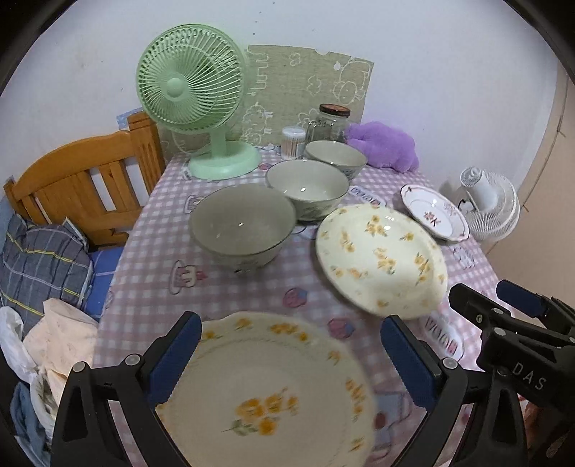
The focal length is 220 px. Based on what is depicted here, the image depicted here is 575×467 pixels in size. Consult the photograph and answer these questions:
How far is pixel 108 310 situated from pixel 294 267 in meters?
0.27

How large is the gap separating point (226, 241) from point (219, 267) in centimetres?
3.8

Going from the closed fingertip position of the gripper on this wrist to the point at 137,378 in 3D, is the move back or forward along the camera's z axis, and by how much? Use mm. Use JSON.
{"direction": "back", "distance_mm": 75}

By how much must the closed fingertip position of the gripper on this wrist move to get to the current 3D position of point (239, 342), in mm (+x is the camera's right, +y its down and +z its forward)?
(-50, 57, 75)

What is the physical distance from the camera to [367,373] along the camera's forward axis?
21.0 centimetres

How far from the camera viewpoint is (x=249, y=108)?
0.47 metres

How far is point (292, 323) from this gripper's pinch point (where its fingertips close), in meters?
0.09

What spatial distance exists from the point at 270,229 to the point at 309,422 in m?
0.23

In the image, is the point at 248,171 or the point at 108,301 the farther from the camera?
the point at 248,171

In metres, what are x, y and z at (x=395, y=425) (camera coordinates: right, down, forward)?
(0.116, 0.193, 0.166)

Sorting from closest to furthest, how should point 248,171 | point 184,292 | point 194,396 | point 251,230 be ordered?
point 194,396, point 184,292, point 251,230, point 248,171

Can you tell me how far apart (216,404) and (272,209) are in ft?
0.78

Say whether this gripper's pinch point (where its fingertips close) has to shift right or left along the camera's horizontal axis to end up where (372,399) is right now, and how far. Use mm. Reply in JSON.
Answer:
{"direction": "right", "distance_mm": 75}

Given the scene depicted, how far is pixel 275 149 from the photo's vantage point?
533mm

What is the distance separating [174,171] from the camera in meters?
0.44

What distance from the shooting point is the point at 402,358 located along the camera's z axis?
8.2 cm

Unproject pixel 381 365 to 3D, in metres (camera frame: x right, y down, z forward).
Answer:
(0.107, 0.133, 0.216)

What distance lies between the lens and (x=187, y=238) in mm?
315

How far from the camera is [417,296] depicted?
246 mm

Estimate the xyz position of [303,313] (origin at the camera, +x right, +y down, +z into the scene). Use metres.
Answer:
(0.017, 0.074, 0.256)

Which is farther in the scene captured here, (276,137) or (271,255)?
(276,137)

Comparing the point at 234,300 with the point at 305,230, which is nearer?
the point at 234,300

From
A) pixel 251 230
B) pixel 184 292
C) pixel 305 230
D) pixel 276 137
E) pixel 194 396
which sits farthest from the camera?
pixel 276 137

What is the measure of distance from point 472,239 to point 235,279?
0.51 m

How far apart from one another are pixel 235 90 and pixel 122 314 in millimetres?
364

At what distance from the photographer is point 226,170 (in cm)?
42.2

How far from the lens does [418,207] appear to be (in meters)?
0.42
